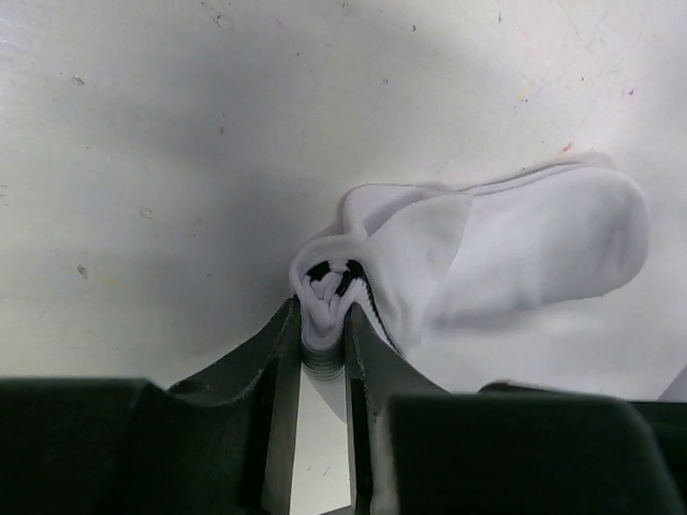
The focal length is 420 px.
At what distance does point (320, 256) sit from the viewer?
0.15 metres

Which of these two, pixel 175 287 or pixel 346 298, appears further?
pixel 346 298

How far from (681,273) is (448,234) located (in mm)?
284

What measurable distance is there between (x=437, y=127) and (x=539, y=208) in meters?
0.08

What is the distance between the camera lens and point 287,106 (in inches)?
4.78

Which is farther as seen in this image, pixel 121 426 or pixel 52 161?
pixel 52 161

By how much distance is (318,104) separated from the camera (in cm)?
12.5

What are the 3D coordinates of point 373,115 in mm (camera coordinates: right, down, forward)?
(10, -47, 136)

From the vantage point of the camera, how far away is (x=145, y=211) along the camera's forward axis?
4.62 inches

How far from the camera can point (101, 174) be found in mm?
107

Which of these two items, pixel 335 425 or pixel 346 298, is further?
pixel 335 425

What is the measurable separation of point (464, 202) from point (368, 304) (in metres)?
0.06

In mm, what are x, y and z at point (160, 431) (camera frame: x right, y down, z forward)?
(-15, 14, 34)

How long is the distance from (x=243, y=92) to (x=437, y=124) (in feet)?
0.23

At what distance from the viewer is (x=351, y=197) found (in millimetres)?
147

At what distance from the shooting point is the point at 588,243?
23.8 centimetres

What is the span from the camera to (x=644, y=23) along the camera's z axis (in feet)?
0.57

